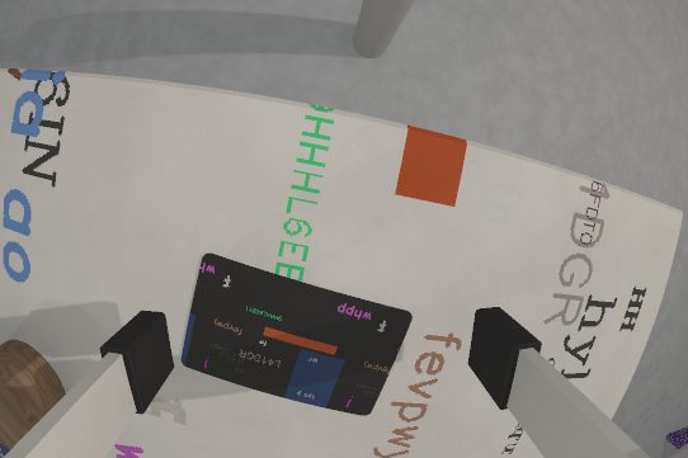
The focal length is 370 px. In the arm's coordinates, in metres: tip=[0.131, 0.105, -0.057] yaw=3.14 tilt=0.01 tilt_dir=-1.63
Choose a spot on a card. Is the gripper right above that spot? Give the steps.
Card: pixel (291, 336)
Going straight down, the gripper lands at: (320, 323)
Error right in the picture ≈ -0.012 m
Error up in the picture ≈ -0.006 m
Picture right, in the arm's axes = (cos(yaw), sin(yaw)) = (cos(3.14), sin(3.14)) = (-1.000, 0.002)
Picture up, in the arm's axes = (-sin(yaw), cos(yaw)) = (-0.002, -1.000)
Move = error right × picture right + error up × picture up = -0.012 × (-1.000, 0.002) + (-0.006) × (-0.002, -1.000) = (0.012, 0.006) m
New position = tip + move = (0.131, 0.105) + (0.012, 0.006) = (0.143, 0.111) m
Length of the move = √(0.012² + 0.006²) = 0.013 m
Lined up (within 0.02 m)? 0.013 < 0.02, so yes
